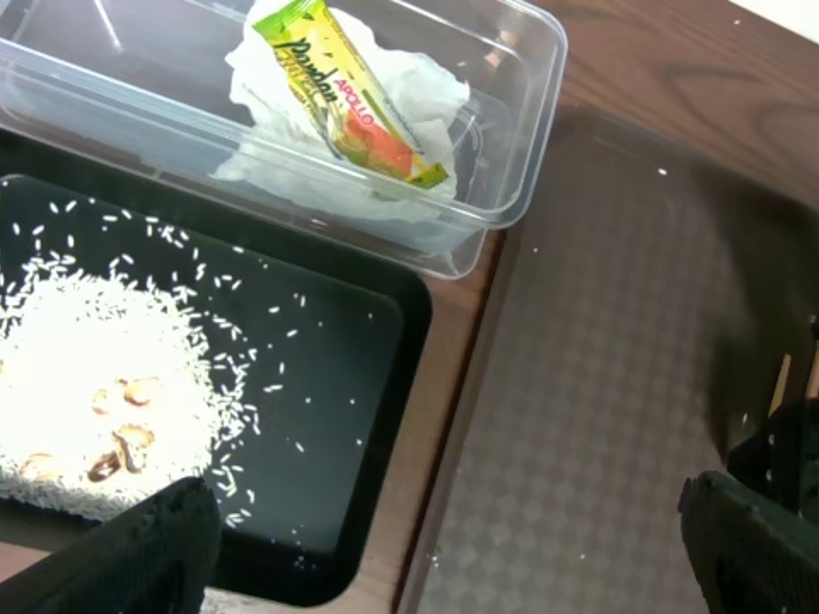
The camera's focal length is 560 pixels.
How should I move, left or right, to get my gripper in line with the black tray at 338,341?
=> I'm going with left.
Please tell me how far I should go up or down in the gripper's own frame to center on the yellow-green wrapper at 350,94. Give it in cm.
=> You'd move 4.1 cm up.
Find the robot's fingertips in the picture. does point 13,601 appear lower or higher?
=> Point 13,601 is lower in the picture.
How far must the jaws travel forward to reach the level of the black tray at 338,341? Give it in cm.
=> Roughly 22.7 cm ahead of the tips.
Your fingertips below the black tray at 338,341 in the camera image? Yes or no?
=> Yes.
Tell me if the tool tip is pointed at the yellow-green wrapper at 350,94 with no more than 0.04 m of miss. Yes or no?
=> no
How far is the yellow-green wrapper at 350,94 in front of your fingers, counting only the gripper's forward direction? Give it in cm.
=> Approx. 28.3 cm.
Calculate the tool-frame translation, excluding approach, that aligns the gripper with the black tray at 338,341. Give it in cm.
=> Move the gripper 6.6 cm left and 9.8 cm down.
